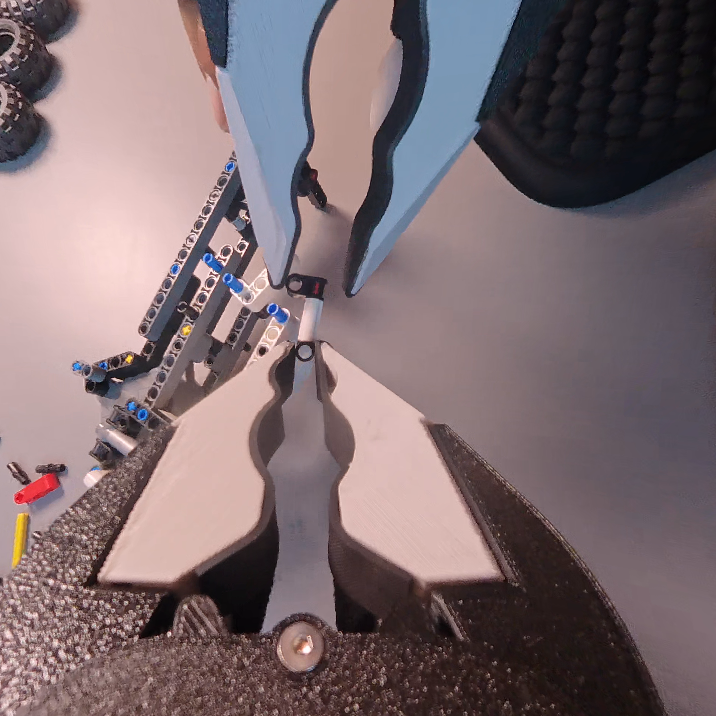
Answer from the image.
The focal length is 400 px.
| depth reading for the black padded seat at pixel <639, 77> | 0.261 m |
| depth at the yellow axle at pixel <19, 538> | 0.200 m |
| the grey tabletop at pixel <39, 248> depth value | 0.263 m |
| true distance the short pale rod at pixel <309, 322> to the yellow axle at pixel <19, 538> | 0.213 m |
